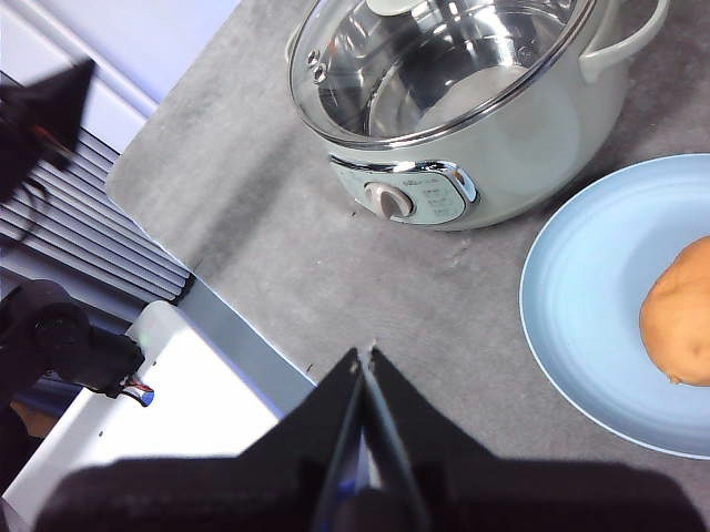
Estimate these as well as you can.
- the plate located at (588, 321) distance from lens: 0.347 m.
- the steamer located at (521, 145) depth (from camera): 0.329 m.
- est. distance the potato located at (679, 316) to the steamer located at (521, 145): 0.138 m.
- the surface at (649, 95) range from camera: 0.405 m.
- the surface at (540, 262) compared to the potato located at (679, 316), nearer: The potato located at (679, 316).
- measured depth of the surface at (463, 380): 0.378 m.
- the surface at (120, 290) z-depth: 1.566 m.
